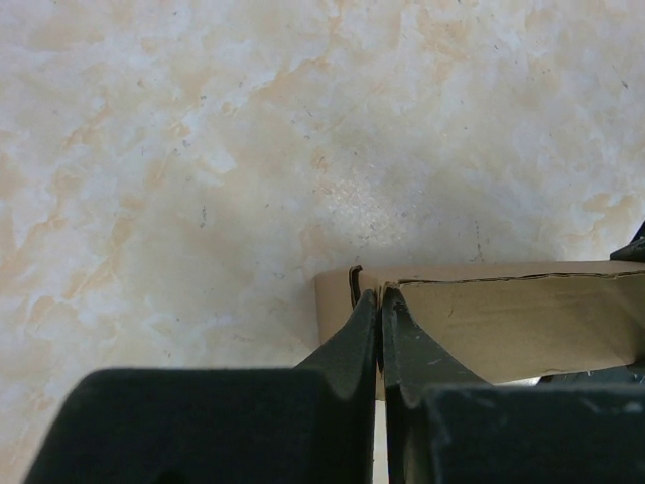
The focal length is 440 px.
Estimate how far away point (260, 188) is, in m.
0.248
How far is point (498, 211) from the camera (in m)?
0.300
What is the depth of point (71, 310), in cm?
21.1
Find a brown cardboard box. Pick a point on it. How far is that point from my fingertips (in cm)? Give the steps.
Where the fingertips would meet: pixel (383, 299), depth ≈ 14.9 cm
Brown cardboard box: pixel (549, 318), depth ≈ 18.5 cm
Ahead = object depth − fingertip depth = 18.5 − 14.9 = 3.6 cm
Right of the fingertips ≈ 7.1 cm
Down from the fingertips ≈ 1.3 cm
Total distance = √(ahead² + right² + down²) = √(3.6² + 7.1² + 1.3²) = 8.1 cm
